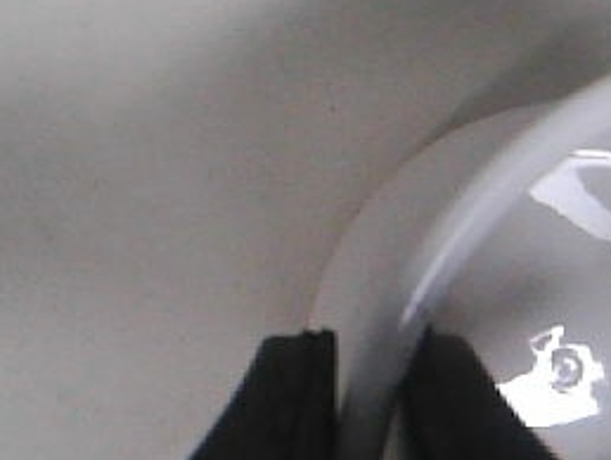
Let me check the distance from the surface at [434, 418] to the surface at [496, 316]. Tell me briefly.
86 mm
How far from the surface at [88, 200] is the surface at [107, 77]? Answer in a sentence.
They're about 19 mm apart.
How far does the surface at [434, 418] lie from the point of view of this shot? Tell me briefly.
101 mm, roughly.
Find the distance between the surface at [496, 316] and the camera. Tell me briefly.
Somewhere near 184 mm.
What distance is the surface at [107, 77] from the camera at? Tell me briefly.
182 mm.
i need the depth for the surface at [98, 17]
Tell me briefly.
About 182 mm.
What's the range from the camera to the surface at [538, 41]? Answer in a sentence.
Its depth is about 192 mm.
